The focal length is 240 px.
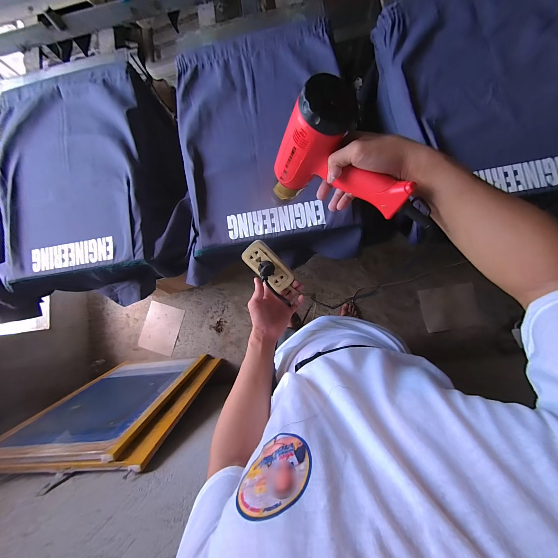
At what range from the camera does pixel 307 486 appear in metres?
0.199

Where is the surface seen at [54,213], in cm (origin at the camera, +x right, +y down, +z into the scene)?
(-60.7, -17.6, 63.8)

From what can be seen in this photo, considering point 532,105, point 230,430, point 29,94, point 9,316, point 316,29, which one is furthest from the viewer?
point 9,316

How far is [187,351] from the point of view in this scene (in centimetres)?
146.9

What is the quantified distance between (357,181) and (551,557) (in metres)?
0.342

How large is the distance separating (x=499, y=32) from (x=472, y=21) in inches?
2.60

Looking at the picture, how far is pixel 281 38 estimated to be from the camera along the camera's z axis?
2.020 feet

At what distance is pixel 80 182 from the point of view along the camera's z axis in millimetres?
645

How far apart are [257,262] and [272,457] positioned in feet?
1.140

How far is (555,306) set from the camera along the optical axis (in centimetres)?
24.0

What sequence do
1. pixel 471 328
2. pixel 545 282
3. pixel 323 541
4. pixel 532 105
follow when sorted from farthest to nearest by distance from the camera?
1. pixel 471 328
2. pixel 532 105
3. pixel 545 282
4. pixel 323 541

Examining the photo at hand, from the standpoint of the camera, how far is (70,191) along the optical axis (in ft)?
2.111

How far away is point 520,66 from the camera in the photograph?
535 mm

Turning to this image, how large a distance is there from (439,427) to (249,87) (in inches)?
30.67

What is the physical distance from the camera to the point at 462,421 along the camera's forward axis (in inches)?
7.91

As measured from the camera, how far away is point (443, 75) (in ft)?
1.826

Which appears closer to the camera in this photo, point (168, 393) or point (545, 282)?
point (545, 282)

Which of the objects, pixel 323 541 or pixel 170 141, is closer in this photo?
pixel 323 541

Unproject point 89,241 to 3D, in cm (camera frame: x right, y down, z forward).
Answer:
(-49.9, -9.8, 62.2)

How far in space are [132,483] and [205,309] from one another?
0.905 meters

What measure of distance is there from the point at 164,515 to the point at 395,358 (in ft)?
2.117

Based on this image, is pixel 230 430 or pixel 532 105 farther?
pixel 532 105

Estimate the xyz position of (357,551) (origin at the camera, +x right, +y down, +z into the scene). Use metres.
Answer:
(0.050, 0.172, 0.151)
